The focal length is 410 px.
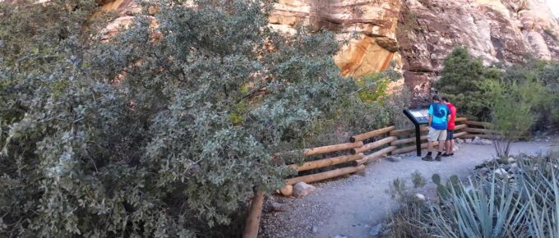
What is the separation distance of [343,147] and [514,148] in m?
6.41

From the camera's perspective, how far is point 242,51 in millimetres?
5105

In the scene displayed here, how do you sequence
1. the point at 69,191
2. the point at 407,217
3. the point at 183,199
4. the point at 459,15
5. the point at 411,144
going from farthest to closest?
the point at 459,15, the point at 411,144, the point at 407,217, the point at 183,199, the point at 69,191

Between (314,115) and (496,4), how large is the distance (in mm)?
24295

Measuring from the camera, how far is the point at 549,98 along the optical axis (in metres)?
13.1

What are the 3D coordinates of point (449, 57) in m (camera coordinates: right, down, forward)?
(6.68, -2.41, 15.96)

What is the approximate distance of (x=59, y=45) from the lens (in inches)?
203

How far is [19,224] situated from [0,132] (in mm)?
951

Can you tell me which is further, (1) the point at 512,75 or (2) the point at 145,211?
(1) the point at 512,75

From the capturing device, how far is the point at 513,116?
9633 mm

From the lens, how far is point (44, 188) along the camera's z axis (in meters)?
3.34

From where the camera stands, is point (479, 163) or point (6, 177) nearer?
point (6, 177)

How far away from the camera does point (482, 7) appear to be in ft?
75.4

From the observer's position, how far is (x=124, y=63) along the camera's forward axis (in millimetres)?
5023

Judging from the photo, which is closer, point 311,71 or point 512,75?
point 311,71

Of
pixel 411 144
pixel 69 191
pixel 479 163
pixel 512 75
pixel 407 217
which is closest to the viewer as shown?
pixel 69 191

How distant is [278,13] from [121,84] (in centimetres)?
1050

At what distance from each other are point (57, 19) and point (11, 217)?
1241 centimetres

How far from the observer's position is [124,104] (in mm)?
4281

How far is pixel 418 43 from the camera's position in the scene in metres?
19.2

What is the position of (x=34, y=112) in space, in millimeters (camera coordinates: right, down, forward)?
(-2049, -59, 3396)

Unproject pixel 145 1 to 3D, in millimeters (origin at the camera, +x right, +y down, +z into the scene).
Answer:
(-1839, -1614, 5547)

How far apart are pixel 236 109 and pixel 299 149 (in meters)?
1.01
